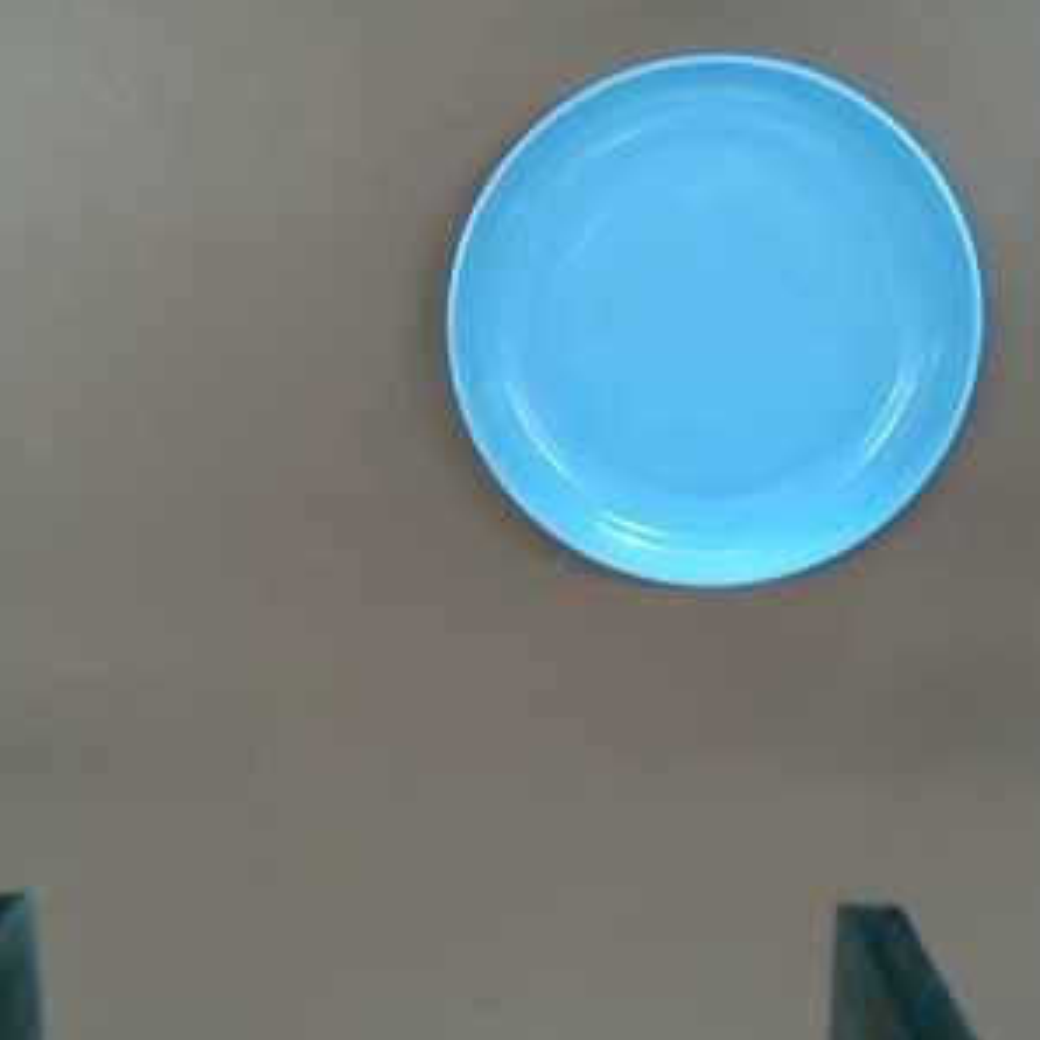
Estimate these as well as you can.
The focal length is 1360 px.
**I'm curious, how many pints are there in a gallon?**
8 pints

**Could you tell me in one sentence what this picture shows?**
An empty, round blue plate lies on a plain brownish-grey surface, with the tips of two dark gripper fingers showing at the bottom corners.

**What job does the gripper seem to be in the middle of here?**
Possibly approaching a plate, but it's unclear

**Tell me the width of the blue plate @ (x=719, y=316) in the real world.**
Approximately 8.0 inches

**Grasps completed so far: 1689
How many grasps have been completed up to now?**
1689 grasps

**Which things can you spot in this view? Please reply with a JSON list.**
["blue plate", "brownish-grey surface", "two dark gripper fingers"]

